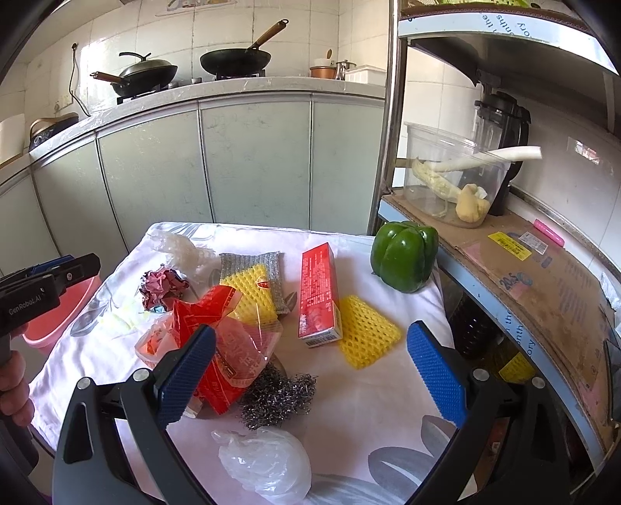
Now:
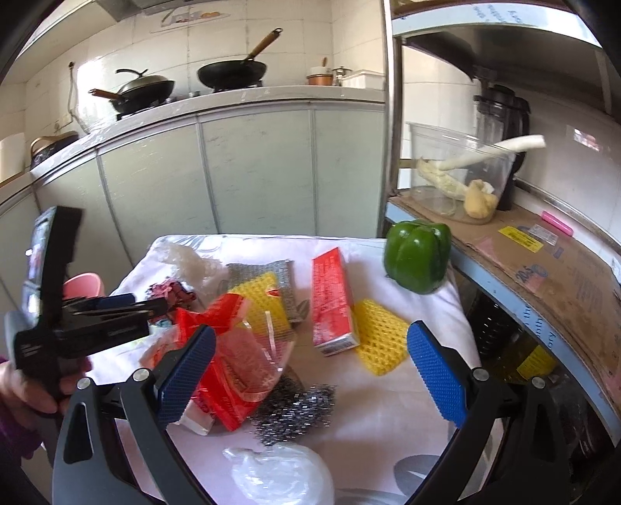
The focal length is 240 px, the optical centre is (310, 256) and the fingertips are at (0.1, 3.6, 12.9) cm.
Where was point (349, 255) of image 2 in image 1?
[338, 250]
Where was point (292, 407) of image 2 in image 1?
[275, 394]
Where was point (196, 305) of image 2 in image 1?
[189, 292]
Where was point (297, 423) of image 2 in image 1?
[280, 409]
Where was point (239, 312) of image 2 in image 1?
[230, 303]
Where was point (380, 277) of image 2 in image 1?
[367, 273]
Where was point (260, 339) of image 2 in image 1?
[248, 329]
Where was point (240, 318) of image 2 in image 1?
[231, 308]
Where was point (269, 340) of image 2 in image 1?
[257, 330]
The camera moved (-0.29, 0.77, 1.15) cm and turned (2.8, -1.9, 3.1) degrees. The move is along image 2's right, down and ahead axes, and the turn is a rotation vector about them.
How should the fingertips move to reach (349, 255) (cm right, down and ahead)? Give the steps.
Same point in image 1: (338, 250)
Lens distortion: small
Corrected for the turn = (338, 250) rotated by (-2.8, 1.9, -3.1) degrees = (346, 260)
Shift in y = 260 − 255 = 5 px, too small to triangulate
Depth by eye ≈ 34.8 cm
Right of the camera = (x − centre x) × depth / focal length = (349 − 310) × 34.8 / 240 = 5.7 cm
Down from the camera = (y − centre y) × depth / focal length = (255 − 256) × 34.8 / 240 = -0.1 cm
Offset = (right, down, depth) − fingertips = (5.7, -0.1, 34.8) − (0.1, 3.6, 12.9) = (5.6, -3.7, 21.9) cm
Would closing now pinch that exact spot? no
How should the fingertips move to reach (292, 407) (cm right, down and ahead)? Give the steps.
Same point in image 1: (275, 394)
Lens distortion: too large to triangulate
Depth by eye ≈ 15.0 cm
Right of the camera ≈ -1.4 cm
Down from the camera ≈ 11.0 cm
Offset = (right, down, depth) − fingertips = (-1.4, 11.0, 15.0) − (0.1, 3.6, 12.9) = (-1.5, 7.4, 2.1) cm
Would closing now pinch that exact spot? no
